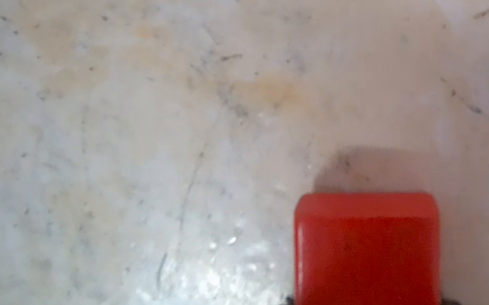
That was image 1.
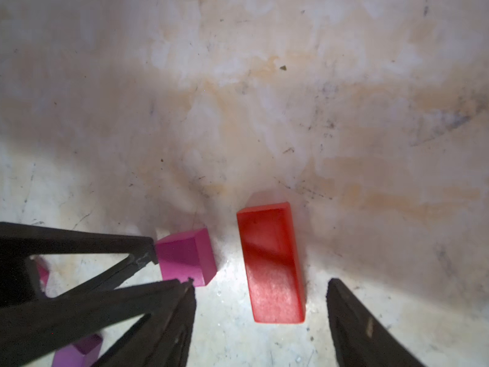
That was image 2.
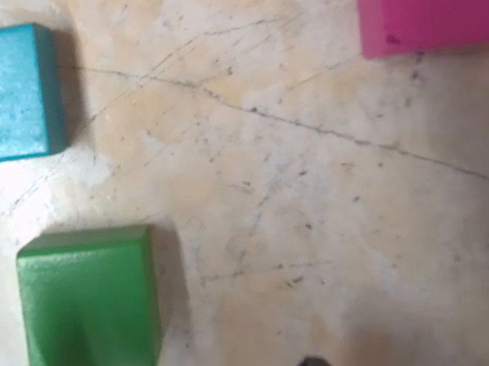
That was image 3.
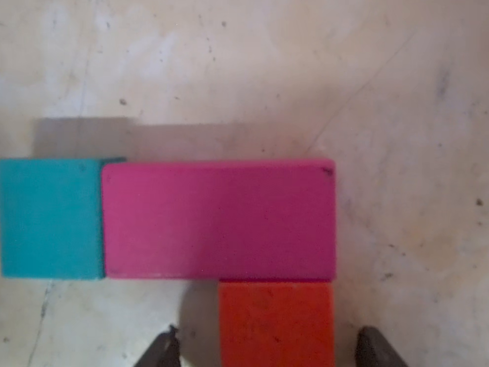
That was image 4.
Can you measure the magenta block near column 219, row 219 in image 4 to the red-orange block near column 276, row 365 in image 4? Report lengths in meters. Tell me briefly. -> Around 0.038 metres.
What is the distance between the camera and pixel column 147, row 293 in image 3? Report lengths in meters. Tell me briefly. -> About 0.116 metres from the camera.
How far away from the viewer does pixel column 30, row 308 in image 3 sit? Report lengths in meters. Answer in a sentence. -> I'd say 0.113 metres.
